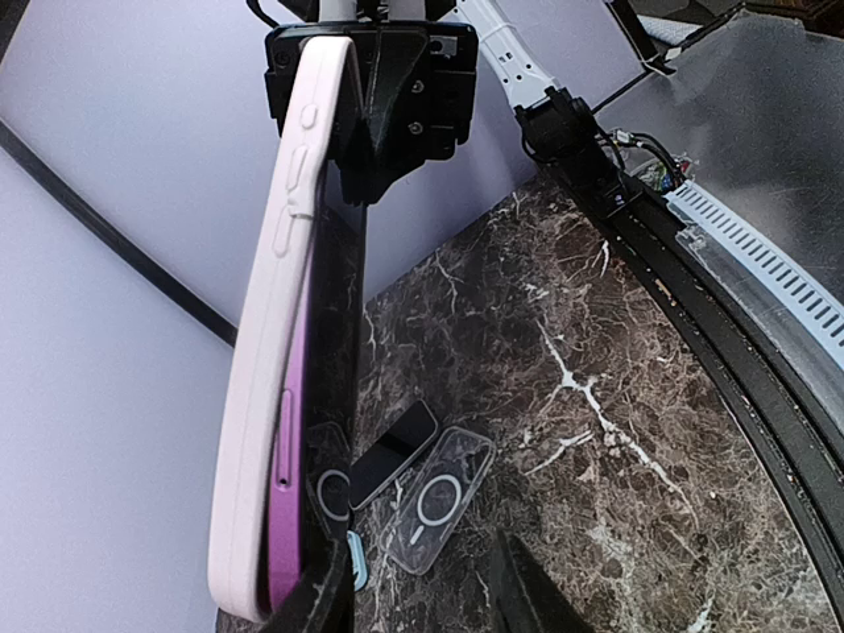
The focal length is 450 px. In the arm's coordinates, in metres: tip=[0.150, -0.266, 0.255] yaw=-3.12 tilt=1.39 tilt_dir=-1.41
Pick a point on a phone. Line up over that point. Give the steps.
Phone: pixel (414, 429)
Going straight down, the gripper lands at: (422, 557)
Offset right in the picture ≈ -0.201 m
Offset up in the picture ≈ 0.291 m
Picture right, in the arm's axes = (cos(yaw), sin(yaw)) = (cos(-3.12), sin(-3.12)) = (-1.000, -0.022)
Picture up, in the arm's axes = (-sin(yaw), cos(yaw)) = (0.022, -1.000)
Move = offset right × picture right + offset up × picture up = -0.201 × (-1.000, -0.022) + 0.291 × (0.022, -1.000) = (0.207, -0.287) m
New position = tip + move = (0.150, -0.266) + (0.207, -0.287) = (0.357, -0.553) m
Length of the move = √(0.207² + (-0.287)²) = 0.354 m
Lined up before moving (within 0.02 m)? 0.354 ≥ 0.02, so no
